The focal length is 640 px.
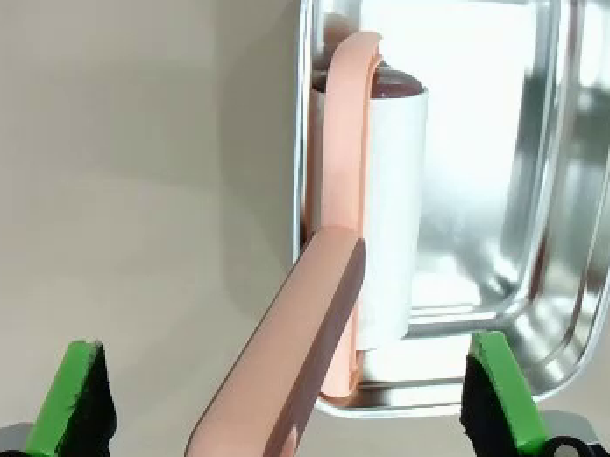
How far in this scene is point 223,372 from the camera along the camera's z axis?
0.300 meters

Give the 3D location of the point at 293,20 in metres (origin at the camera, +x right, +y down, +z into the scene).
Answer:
(-0.004, -0.079, 0.234)

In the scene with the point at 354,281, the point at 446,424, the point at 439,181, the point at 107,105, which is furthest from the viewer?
the point at 446,424

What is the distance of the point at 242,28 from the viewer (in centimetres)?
23.4

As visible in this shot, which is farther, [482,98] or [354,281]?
[482,98]

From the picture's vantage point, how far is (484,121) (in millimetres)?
260

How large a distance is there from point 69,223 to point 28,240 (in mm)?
22

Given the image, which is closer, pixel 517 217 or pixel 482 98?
pixel 482 98

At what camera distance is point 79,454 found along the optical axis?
0.112m

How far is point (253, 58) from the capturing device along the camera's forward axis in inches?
9.42

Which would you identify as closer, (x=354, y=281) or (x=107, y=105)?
(x=354, y=281)

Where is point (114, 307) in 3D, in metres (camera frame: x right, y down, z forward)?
(-0.086, 0.037, 0.280)

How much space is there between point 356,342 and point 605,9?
0.517ft

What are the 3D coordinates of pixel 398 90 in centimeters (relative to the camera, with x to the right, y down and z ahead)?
(3.2, -4.6, 20.9)

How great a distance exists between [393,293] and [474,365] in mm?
97

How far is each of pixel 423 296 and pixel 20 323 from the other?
18.9cm

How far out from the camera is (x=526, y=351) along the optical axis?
27.1 cm

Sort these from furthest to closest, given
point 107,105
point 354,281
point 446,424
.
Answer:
point 446,424
point 107,105
point 354,281

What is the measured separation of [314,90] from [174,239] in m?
0.104

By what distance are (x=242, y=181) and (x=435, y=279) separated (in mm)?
100

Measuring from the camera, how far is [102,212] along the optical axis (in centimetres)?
26.0

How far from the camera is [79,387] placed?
0.119 m

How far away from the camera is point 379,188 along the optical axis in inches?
8.39
